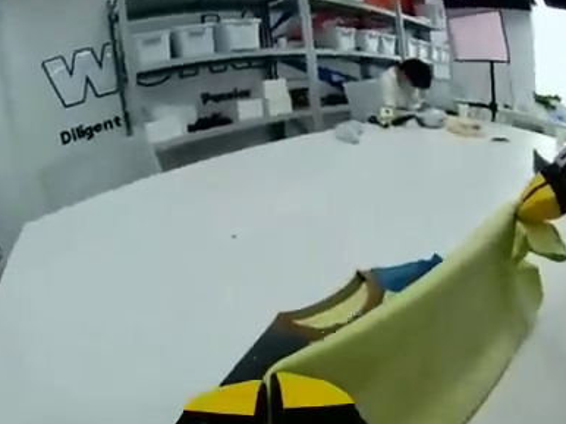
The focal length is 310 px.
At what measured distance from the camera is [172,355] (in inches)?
11.34

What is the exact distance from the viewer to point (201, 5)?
223.0 cm

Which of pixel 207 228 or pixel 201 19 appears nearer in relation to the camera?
pixel 207 228

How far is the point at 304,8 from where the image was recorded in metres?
2.319

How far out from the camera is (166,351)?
0.965 ft

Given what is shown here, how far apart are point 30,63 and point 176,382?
269.6cm

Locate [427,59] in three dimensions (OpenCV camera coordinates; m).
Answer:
(2.044, -2.163, 3.660)

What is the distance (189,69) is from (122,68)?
2.079 feet

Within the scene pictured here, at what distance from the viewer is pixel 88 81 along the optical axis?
2.015m

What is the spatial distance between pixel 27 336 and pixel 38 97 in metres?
2.397

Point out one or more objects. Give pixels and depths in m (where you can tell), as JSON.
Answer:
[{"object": "big white table", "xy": [181, 254], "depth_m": 0.485}, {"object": "pale yellow garment", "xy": [430, 327]}]

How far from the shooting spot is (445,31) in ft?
12.654

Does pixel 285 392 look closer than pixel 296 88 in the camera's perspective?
Yes

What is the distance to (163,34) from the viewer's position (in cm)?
180.7

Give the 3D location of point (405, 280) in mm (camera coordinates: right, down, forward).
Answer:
(152, 82, 355)

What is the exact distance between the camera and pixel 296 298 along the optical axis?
1.189ft

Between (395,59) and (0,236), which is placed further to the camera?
(395,59)

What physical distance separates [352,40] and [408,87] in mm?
1337
